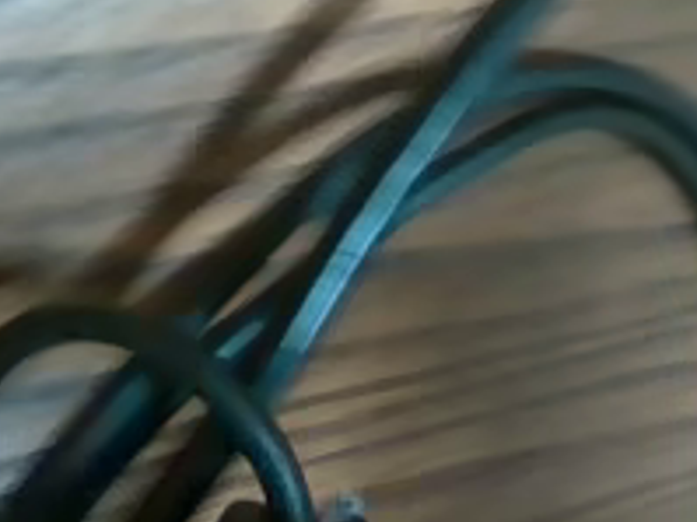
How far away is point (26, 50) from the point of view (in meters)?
0.10

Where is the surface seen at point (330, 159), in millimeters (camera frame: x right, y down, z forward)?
(-2, -11, 117)

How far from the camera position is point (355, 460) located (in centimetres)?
13.6

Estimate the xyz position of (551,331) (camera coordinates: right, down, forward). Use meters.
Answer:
(0.026, 0.009, 0.146)

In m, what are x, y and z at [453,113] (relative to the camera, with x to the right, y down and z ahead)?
(0.011, -0.016, 0.121)

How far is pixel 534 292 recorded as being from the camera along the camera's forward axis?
0.464 feet

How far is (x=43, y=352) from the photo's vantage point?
105 mm

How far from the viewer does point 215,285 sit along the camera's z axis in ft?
0.38

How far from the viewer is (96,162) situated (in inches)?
4.03

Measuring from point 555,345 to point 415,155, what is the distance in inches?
1.56

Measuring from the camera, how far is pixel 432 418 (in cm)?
14.0

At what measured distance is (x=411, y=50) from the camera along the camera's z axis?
11.7 cm

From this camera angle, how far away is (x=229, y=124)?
0.356 ft

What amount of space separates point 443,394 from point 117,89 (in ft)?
0.19
